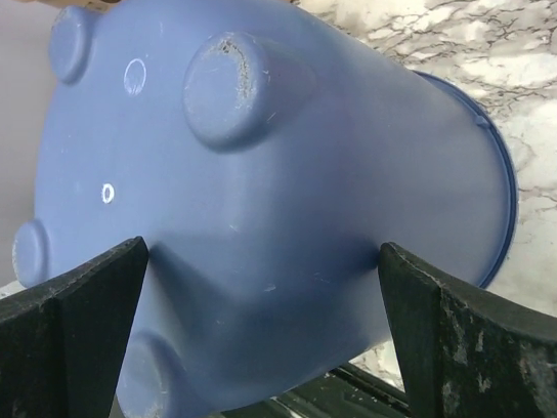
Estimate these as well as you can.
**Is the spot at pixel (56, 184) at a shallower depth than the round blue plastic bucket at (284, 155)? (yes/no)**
no

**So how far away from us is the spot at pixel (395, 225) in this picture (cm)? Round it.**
about 16 centimetres

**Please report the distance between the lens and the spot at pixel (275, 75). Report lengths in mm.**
about 120 millimetres

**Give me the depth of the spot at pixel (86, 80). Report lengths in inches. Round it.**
about 7 inches

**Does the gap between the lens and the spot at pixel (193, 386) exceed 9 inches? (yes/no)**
no

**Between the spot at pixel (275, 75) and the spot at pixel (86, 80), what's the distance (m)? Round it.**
about 0.10 metres

